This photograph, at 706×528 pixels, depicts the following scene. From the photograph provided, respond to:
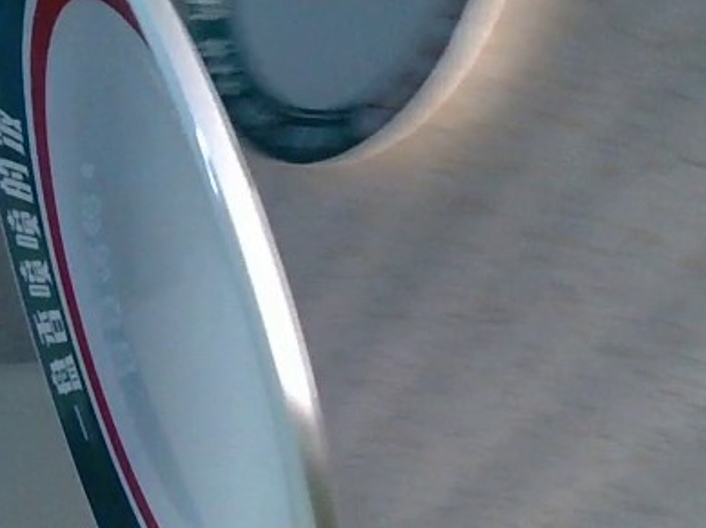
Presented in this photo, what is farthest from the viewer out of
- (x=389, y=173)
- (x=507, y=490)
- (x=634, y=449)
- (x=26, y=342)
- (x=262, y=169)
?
(x=26, y=342)

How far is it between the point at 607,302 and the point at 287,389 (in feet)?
0.64

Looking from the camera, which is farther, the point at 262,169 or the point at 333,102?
the point at 262,169

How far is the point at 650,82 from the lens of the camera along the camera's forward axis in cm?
22.7

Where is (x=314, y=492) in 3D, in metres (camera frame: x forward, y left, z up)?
(0.069, 0.004, -0.023)

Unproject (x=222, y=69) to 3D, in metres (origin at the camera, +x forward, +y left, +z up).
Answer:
(0.348, 0.063, 0.093)

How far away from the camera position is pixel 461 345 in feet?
0.92

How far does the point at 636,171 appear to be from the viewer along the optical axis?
0.23 meters

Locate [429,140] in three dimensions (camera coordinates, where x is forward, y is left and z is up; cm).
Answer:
(28.6, -3.0, 4.8)

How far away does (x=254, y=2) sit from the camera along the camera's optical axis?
13.78 inches

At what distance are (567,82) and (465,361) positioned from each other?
0.11 m

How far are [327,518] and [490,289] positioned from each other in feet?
0.68

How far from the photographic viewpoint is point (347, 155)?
290 mm

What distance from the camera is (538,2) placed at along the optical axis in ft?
0.83

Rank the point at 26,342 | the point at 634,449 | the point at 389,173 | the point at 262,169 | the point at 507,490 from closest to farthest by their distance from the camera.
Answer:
1. the point at 634,449
2. the point at 507,490
3. the point at 389,173
4. the point at 262,169
5. the point at 26,342

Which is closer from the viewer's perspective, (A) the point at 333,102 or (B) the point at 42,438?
(A) the point at 333,102

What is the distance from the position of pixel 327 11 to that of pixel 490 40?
86 mm

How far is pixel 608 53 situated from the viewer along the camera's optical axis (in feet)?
0.78

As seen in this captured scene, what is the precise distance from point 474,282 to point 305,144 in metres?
0.10

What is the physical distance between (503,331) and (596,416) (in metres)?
0.04

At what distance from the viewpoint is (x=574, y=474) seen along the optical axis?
0.819ft

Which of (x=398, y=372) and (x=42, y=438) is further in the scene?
(x=42, y=438)

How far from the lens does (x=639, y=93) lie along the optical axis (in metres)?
0.23
